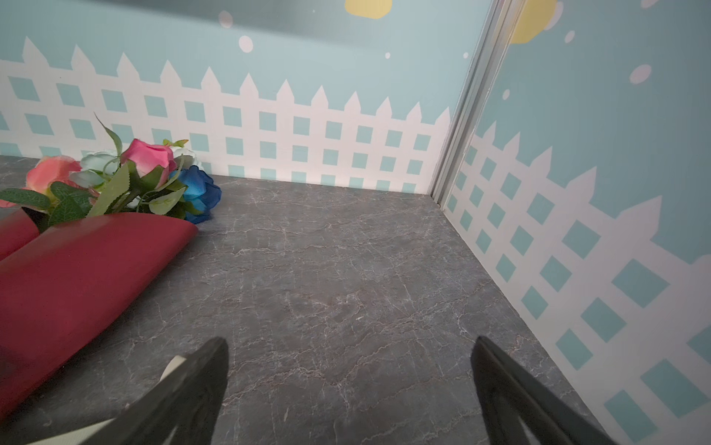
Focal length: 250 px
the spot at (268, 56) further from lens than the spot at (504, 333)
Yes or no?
Yes.
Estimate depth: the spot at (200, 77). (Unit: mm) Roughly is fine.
Looks like 409 mm.
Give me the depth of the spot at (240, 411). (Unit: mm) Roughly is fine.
180 mm.
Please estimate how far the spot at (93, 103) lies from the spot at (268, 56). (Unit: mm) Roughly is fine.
Best guess: 296 mm.
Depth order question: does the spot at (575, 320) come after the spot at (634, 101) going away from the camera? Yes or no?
Yes.
